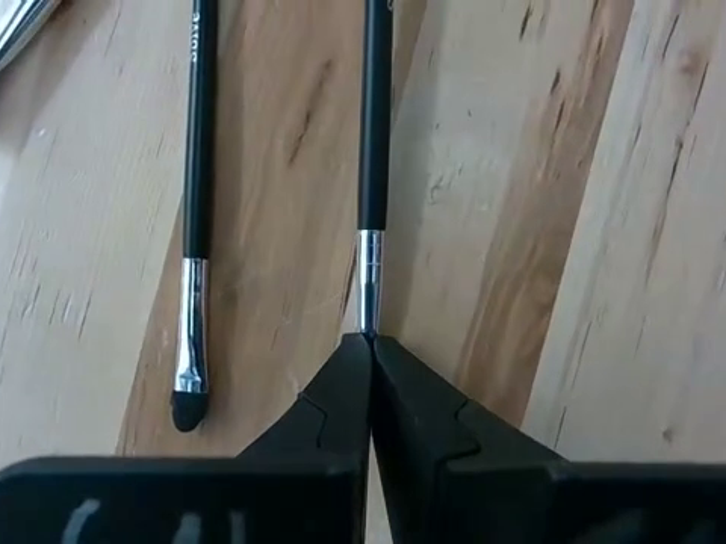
Q: the depth at the spot at (x=583, y=254)? Tell me briefly.
A: The spot at (x=583, y=254) sits 9.7 centimetres from the camera.
Q: What depth does the camera see the spot at (x=41, y=41) at? Tell me briefly.
A: Measured from the camera, the spot at (x=41, y=41) is 10.1 centimetres away.
Q: Along the viewing direction, how far away is the spot at (x=392, y=377)? Tell me briefly.
A: The spot at (x=392, y=377) appears at a camera distance of 8.4 centimetres.
Q: What depth would a depth sensor at the camera report for the spot at (x=362, y=274)? Tell me briefly.
A: From the viewpoint of this photo, the spot at (x=362, y=274) is 9.7 centimetres away.
Q: I'd like to know the distance between the spot at (x=348, y=312) and the spot at (x=362, y=274). Tell me briefly.
A: Taking depth into account, the spot at (x=348, y=312) and the spot at (x=362, y=274) are 0.8 centimetres apart.
Q: What's the as-the-crow-flies distance from the spot at (x=41, y=41) to the spot at (x=652, y=402)? Tell me briefly.
A: Measured point to point, the spot at (x=41, y=41) and the spot at (x=652, y=402) are 14.6 centimetres apart.
Q: Say the depth of the spot at (x=511, y=200). Tell me briefly.
A: From where the picture was taken, the spot at (x=511, y=200) is about 9.8 centimetres away.
